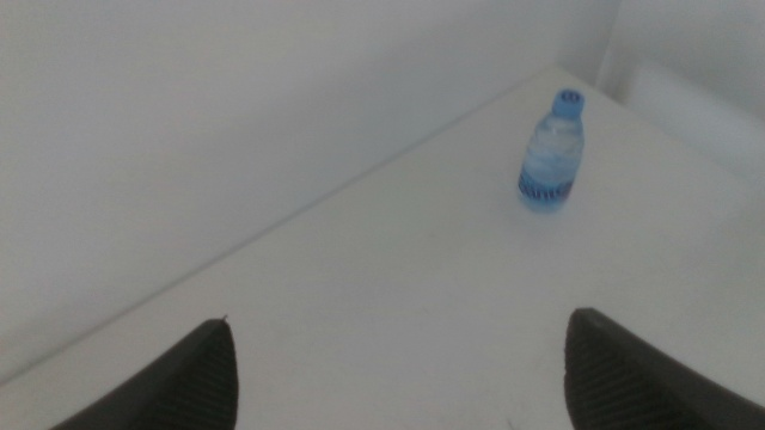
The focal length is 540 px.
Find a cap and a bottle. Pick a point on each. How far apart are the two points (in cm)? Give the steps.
Cap: at (569, 100), depth: about 58.1 cm
Bottle: at (556, 145), depth: about 60.6 cm
Offset in the image plane: about 4.4 cm
Depth offset = 60.6 - 58.1 = 2.5 cm
Straight-line distance = sqrt(offset in the image plane^2 + depth offset^2) = sqrt(4.4^2 + 2.5^2) = 5.1 cm
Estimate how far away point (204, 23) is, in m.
0.476
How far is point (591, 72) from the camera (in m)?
1.002
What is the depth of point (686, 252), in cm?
64.3
